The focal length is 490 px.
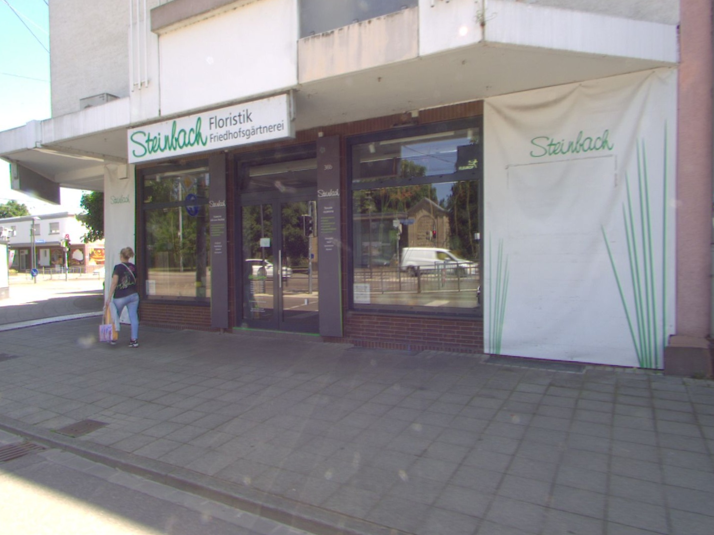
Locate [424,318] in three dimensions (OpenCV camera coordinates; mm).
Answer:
(947, 700, 7011)

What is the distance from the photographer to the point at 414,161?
30.4 ft

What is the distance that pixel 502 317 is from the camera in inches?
255

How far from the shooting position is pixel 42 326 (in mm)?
10367

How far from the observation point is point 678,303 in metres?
5.60

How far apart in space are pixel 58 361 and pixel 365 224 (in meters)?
5.14

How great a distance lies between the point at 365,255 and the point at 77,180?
7.50 meters

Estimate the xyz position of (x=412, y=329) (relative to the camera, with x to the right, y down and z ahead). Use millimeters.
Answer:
(784, 864, 7113)

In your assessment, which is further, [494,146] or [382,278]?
[382,278]

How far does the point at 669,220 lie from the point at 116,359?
7.36m

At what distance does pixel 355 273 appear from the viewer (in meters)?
7.75

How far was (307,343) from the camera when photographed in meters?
7.70

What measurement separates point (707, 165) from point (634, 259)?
45.9 inches

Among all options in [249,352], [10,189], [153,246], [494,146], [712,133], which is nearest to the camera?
[712,133]

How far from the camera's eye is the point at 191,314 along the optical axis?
9203mm

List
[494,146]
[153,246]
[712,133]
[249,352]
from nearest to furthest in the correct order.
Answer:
[712,133] < [494,146] < [249,352] < [153,246]

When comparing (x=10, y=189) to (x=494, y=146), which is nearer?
(x=494, y=146)

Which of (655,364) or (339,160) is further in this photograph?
(339,160)

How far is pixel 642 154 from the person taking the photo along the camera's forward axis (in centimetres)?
572

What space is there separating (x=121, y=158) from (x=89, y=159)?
635 mm

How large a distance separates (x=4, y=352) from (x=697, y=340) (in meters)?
9.85

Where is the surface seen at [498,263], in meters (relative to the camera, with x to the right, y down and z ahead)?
(1.84, -0.05, 6.50)

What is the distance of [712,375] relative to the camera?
17.4ft
